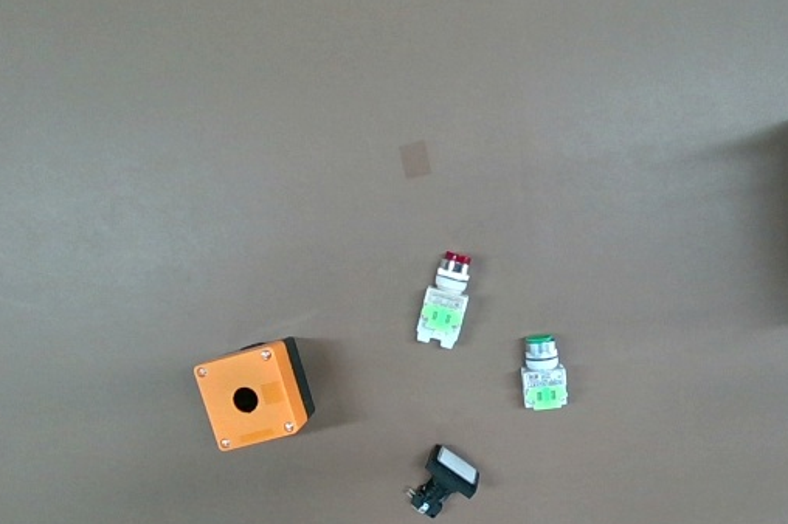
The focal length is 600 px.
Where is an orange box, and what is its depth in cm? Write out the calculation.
Location: (255, 389)
Endpoints: (242, 350), (269, 439)
Apparent span = √((269 − 242)² + (439 − 350)²) = 93 px
Physical span ≈ 7.8 cm
Distance from the camera = focal length × physical span / apparent span = 600 × 7.8 / 93 = 50.3 cm
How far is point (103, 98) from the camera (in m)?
0.535
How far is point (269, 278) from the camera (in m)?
0.551
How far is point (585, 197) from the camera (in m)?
0.529
